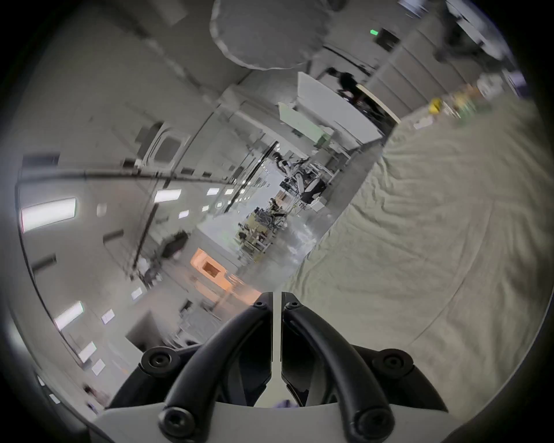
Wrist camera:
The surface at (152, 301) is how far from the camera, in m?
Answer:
About 4.91 m.
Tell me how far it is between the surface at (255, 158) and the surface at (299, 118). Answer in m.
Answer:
About 4.41 m.
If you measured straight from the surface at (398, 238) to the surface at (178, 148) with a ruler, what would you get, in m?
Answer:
About 4.13 m.
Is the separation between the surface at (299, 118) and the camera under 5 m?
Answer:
Yep.
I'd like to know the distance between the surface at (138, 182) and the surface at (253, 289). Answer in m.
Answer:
About 4.40 m.
